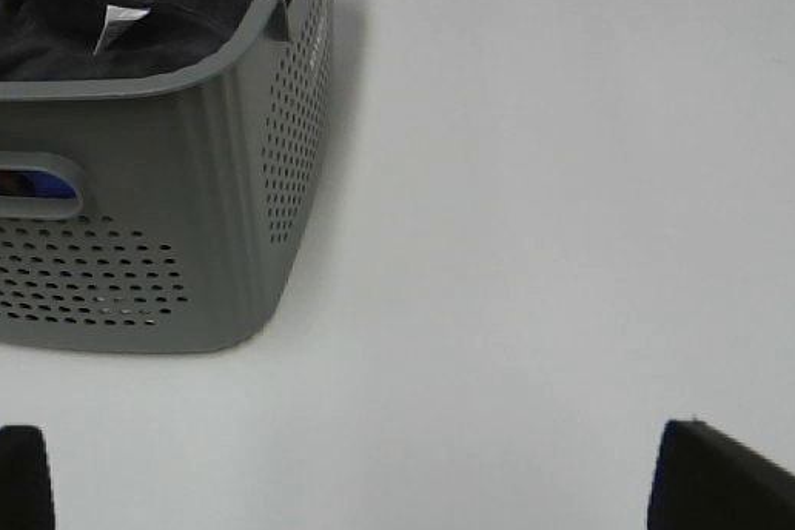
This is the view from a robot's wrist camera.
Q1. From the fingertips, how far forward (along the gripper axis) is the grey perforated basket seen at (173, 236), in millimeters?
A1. 229 mm

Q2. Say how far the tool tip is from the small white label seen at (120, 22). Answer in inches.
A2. 15.6 in

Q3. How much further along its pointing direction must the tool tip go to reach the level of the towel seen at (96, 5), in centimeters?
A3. 38.4 cm

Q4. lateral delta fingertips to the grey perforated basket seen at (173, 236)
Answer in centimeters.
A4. 7.8 cm left

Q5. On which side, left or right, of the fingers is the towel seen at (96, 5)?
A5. Left

